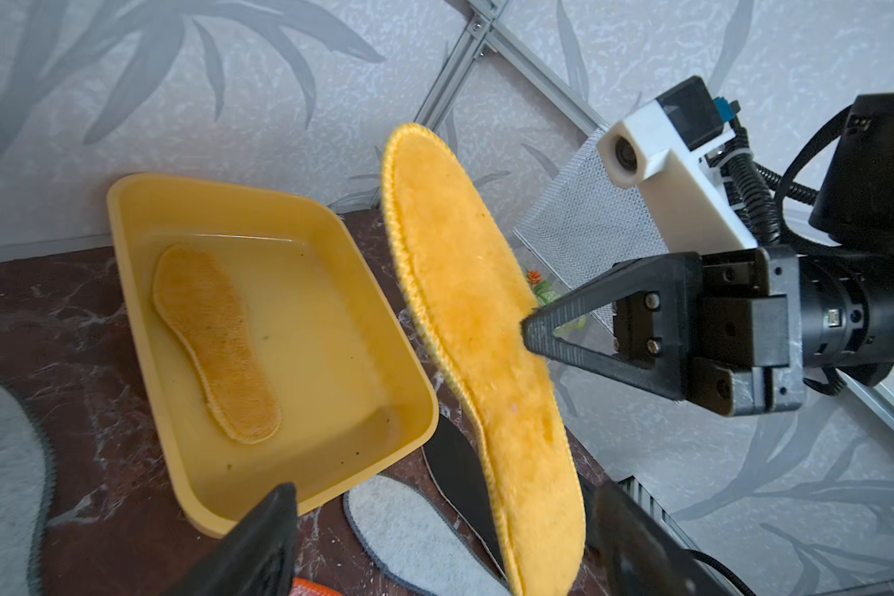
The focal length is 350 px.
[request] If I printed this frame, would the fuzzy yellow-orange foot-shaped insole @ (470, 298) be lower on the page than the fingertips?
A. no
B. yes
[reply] A
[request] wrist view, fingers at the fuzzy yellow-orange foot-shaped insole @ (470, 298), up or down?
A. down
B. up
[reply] B
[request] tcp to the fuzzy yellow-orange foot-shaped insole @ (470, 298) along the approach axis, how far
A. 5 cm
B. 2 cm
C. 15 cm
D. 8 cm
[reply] D
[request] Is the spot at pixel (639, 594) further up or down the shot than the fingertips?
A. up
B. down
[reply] B
